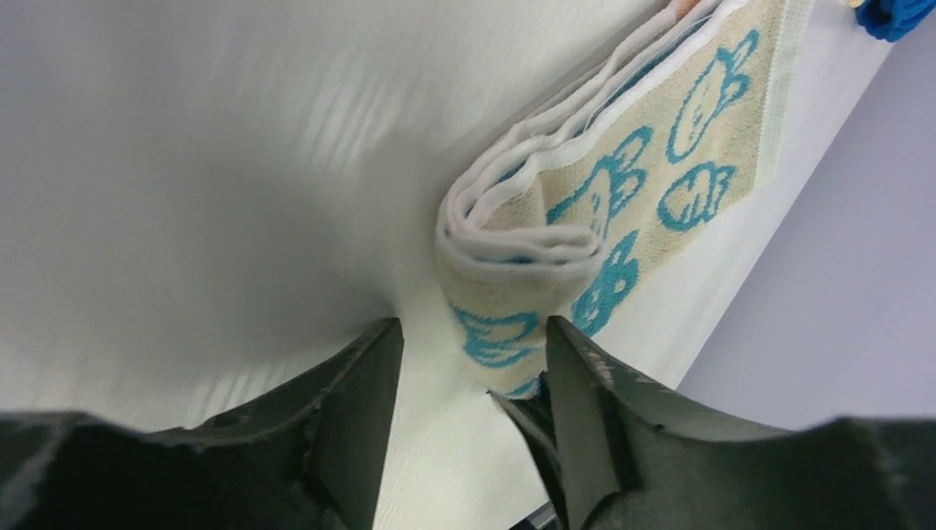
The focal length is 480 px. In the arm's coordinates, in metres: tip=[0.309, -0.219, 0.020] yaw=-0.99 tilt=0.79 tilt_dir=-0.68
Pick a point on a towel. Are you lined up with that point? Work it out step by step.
Towel: pixel (645, 149)
Where the gripper would land if lowered straight down: (466, 323)
Error right in the image ~ 0.097 m
Error up in the image ~ 0.029 m
Image right, in the arm's axes = (cos(yaw), sin(yaw)) = (cos(-0.99), sin(-0.99)) = (0.549, -0.836)
Image up, in the arm's axes = (-sin(yaw), cos(yaw)) = (0.836, 0.549)
Move = error right * image right + error up * image up = 0.097 * (0.549, -0.836) + 0.029 * (0.836, 0.549) = (0.077, -0.065) m
Target = tip + move = (0.309, -0.219) + (0.077, -0.065) = (0.386, -0.284) m
Distance to move = sqrt(0.077**2 + (-0.065)**2) = 0.101 m
Lined up (within 0.02 m)? 0.101 >= 0.02, so no
